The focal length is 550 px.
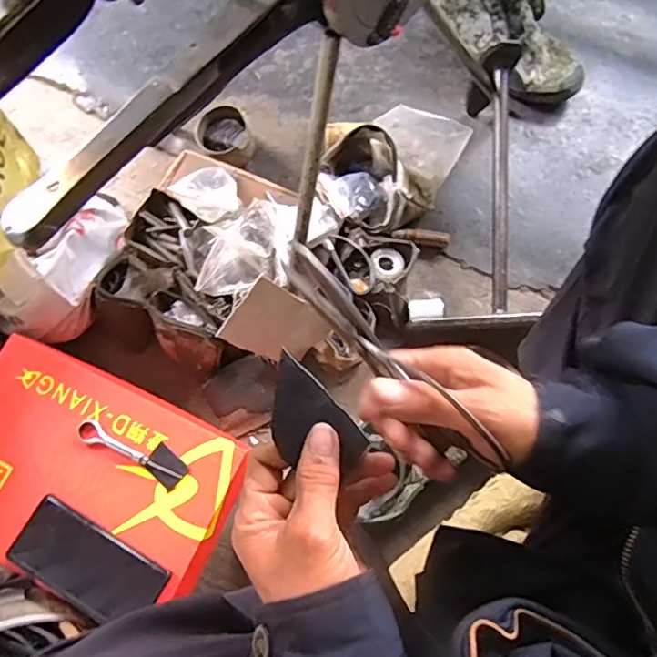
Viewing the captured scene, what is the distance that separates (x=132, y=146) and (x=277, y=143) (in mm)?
507

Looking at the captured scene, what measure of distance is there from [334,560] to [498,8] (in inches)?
31.59

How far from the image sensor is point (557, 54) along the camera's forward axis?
32.92 inches

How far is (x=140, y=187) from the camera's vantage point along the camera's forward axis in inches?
32.84

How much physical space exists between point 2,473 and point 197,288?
0.956 feet

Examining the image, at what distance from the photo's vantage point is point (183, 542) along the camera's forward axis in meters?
0.582

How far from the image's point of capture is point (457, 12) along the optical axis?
0.840m

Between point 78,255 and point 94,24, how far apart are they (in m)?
0.437

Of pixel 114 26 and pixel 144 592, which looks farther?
pixel 114 26

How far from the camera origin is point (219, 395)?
28.49 inches

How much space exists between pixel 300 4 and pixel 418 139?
1.510 ft

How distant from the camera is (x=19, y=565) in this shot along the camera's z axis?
0.572 metres

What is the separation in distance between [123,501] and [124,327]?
259 mm

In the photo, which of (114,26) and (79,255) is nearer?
(79,255)

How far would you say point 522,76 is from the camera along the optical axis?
2.745 feet

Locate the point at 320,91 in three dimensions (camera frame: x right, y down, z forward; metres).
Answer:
(-0.007, -0.210, 0.489)

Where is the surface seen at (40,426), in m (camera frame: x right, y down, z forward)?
(-0.319, 0.108, 0.613)

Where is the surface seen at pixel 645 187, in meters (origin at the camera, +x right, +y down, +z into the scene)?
(0.224, -0.099, 0.391)

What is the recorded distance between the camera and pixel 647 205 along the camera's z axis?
1.286 ft

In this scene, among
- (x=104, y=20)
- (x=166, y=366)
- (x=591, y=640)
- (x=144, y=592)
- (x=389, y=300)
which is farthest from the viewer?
(x=104, y=20)

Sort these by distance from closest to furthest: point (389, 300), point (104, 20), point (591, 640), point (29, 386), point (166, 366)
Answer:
point (591, 640), point (29, 386), point (389, 300), point (166, 366), point (104, 20)

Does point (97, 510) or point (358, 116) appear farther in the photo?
point (358, 116)

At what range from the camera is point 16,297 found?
645 mm
